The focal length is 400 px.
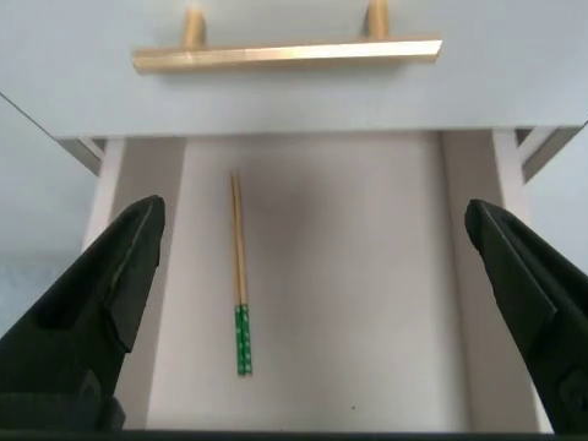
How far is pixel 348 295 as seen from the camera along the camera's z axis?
43.5 cm

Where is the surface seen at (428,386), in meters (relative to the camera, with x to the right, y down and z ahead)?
(0.135, 0.167, 0.404)

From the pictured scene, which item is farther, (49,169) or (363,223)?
(363,223)

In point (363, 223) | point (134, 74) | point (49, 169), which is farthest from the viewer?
point (363, 223)

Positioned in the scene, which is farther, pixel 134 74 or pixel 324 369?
pixel 324 369

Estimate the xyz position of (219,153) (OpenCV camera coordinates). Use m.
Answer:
(-0.090, -0.081, 0.484)

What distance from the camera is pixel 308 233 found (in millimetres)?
453

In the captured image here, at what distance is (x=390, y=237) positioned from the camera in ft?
1.44

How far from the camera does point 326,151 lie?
18.28 inches

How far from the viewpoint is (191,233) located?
1.539 feet

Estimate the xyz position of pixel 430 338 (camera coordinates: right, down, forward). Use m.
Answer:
(0.140, 0.122, 0.413)

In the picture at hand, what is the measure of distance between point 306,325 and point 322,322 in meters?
0.02

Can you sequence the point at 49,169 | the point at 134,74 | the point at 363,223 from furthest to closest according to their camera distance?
the point at 363,223, the point at 49,169, the point at 134,74

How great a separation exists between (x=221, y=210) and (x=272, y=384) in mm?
202

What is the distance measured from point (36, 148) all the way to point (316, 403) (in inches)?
13.66

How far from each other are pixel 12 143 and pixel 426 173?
1.263ft

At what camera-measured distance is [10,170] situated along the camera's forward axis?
331 millimetres

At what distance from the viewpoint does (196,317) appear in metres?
0.45

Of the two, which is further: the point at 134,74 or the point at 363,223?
the point at 363,223

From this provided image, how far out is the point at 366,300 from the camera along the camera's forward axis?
1.415 ft

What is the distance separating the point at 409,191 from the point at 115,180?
0.986 ft

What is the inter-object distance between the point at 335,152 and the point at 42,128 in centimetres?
29.4

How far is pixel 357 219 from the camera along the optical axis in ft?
1.47
